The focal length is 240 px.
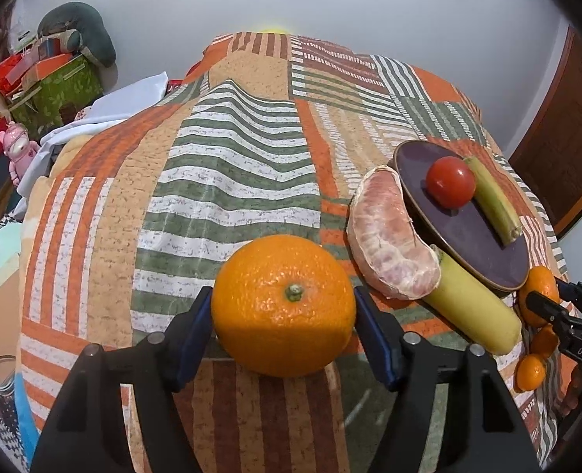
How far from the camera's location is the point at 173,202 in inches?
5.38

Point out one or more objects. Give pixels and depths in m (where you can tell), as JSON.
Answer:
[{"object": "pink toy", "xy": [17, 149]}, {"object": "patchwork cloth", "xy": [226, 164], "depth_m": 0.163}, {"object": "peeled pomelo segment", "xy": [392, 239], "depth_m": 0.137}, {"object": "large orange", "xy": [283, 306], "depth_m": 0.085}]

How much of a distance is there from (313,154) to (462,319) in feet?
0.586

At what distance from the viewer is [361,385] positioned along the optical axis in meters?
0.109

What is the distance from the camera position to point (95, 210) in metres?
0.117

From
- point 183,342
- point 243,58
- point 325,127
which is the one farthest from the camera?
point 243,58

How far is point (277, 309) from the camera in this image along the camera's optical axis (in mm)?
85

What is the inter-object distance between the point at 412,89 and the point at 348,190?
39.2 centimetres

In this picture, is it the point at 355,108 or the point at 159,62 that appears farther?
the point at 159,62

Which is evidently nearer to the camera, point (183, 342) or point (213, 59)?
point (183, 342)

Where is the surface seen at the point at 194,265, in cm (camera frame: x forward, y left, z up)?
(13.1, 5.6, -1.7)

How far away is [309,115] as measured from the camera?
0.262 m

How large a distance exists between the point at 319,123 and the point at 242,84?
0.390 ft

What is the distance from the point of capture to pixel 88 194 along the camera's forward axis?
0.391 ft

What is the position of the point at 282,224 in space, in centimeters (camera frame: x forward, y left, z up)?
(15.4, 0.5, 0.8)

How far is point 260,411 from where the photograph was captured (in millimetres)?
92

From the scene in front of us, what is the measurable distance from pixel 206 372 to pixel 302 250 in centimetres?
7.8

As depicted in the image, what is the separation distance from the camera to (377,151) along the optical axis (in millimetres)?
248
